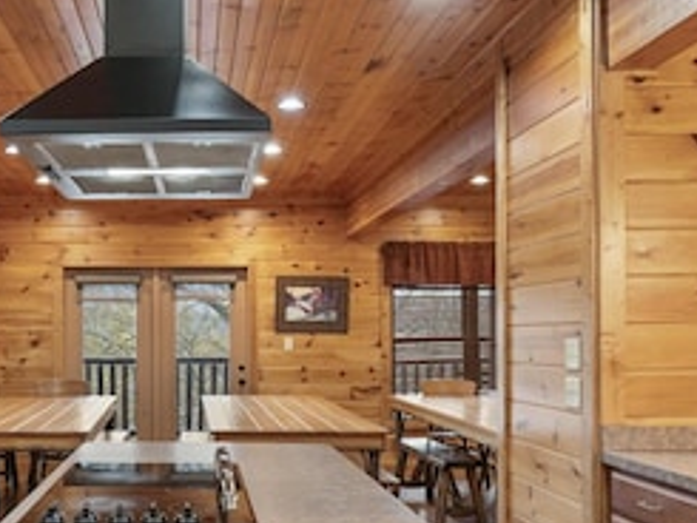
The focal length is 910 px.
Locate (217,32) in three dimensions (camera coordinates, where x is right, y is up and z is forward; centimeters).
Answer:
(-60, 99, 409)

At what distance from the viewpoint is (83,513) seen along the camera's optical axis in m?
2.18

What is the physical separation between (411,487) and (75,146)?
625 cm

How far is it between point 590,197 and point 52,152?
1876mm

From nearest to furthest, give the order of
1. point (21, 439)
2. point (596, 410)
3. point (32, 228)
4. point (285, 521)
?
point (285, 521)
point (596, 410)
point (21, 439)
point (32, 228)

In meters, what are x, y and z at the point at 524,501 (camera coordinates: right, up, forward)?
(0.73, -1.03, 3.95)

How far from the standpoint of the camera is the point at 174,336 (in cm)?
843

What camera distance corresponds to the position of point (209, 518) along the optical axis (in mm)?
2257

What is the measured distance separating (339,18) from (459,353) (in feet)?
17.3

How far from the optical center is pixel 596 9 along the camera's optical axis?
344 cm

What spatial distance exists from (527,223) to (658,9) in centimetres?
111

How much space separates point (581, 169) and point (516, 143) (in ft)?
2.52

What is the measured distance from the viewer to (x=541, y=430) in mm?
3765

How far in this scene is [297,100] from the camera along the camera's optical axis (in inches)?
208

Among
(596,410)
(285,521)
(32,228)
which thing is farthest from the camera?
(32,228)

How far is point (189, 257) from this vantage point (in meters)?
8.36

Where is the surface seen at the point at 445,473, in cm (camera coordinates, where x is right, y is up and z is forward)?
(60, -138, 595)

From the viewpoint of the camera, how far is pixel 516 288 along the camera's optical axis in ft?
13.4

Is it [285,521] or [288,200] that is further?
[288,200]

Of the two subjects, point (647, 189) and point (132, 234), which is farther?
point (132, 234)

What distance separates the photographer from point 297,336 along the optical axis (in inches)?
333

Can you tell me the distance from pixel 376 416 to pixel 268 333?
126 centimetres

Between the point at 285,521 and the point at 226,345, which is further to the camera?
the point at 226,345
